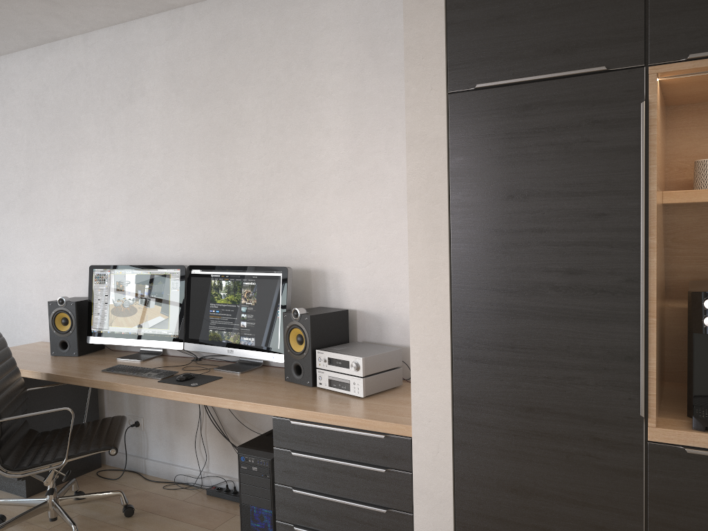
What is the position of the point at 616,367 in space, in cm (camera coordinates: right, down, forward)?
(79, 31, 184)

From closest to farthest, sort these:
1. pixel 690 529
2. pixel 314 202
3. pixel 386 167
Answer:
pixel 690 529
pixel 386 167
pixel 314 202

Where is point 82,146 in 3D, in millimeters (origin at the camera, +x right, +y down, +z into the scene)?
(-1700, -743, 3841)

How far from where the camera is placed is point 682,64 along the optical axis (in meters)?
1.71

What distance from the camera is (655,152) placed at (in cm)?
176

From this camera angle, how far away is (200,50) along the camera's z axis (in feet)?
10.9

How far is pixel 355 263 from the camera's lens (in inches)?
116

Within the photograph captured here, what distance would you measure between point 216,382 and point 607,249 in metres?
1.86

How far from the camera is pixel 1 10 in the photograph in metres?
3.34

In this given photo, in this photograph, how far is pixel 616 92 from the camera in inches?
70.6

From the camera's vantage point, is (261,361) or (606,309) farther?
(261,361)

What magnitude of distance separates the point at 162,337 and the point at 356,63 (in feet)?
5.89

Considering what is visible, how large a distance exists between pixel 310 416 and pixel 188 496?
1432mm

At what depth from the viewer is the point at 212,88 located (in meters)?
3.30

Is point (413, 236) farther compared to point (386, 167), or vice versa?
point (386, 167)

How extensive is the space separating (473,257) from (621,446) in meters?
0.73

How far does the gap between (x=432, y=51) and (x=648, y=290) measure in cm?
103

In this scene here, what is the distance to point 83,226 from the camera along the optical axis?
3.89 metres

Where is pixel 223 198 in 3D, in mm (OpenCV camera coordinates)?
(-704, -360, 3313)

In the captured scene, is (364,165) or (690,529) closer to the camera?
(690,529)

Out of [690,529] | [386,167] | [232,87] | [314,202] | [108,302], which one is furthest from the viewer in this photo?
[108,302]

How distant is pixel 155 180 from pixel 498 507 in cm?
257

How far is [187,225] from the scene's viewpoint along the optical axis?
3452 mm
